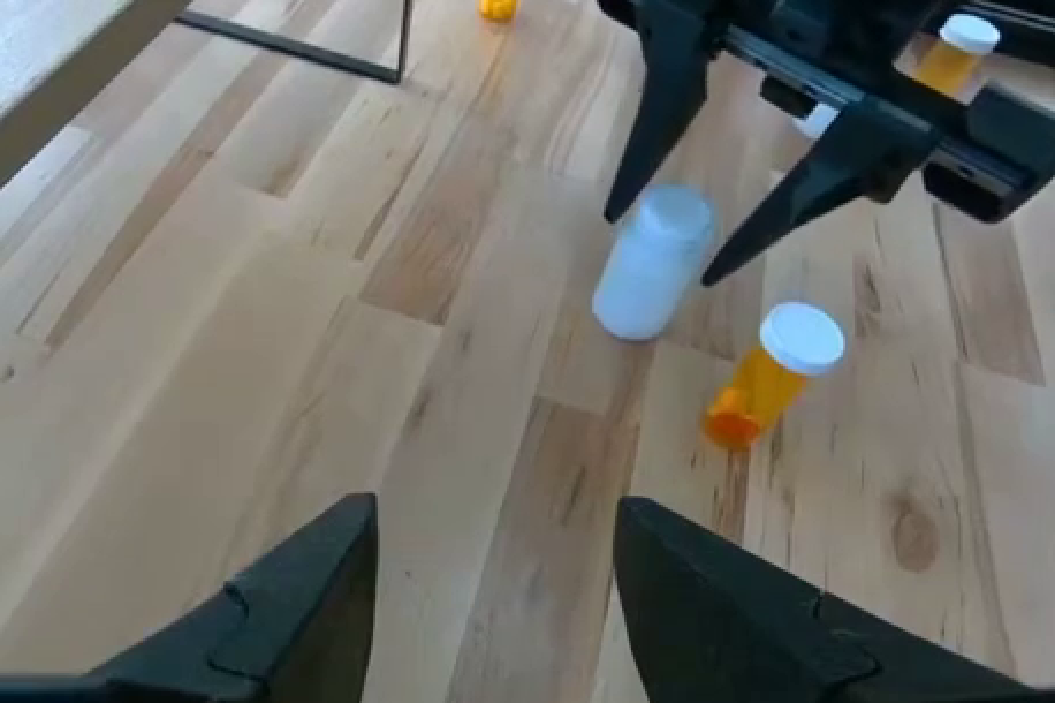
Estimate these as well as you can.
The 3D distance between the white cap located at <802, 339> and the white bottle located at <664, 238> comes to 6 cm.
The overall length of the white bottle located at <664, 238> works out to 6 cm.
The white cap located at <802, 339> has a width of 3 cm.
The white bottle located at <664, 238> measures 3 cm across.
